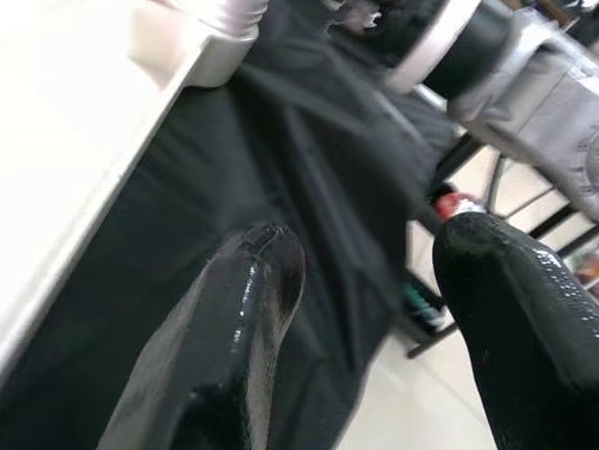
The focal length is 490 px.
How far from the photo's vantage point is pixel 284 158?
0.258 meters

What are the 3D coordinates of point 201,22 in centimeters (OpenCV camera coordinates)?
(-4.7, -9.6, 22.7)

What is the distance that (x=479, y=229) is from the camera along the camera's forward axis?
0.083 meters

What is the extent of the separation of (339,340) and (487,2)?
14.7 cm

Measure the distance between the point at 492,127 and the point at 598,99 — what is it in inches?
1.59

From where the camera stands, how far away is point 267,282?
0.076 meters

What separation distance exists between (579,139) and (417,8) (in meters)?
0.085

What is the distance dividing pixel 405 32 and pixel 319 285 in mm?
112

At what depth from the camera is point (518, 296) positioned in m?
0.067

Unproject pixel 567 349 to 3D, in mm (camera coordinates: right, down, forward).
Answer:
(34, 16, 59)

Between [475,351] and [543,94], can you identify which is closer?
[475,351]

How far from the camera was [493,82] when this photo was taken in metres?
0.185

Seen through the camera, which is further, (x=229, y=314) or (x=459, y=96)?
(x=459, y=96)

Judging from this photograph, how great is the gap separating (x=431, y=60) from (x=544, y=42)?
1.84 inches

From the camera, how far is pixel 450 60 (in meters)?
0.181

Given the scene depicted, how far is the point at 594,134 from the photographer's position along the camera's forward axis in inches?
7.25

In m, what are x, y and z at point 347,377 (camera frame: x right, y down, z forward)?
(0.020, 0.063, 0.200)

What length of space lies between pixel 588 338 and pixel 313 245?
0.174 metres

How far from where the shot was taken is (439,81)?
191 millimetres

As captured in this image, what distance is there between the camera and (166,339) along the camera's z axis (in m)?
0.065

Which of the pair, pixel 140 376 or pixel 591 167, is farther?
pixel 591 167
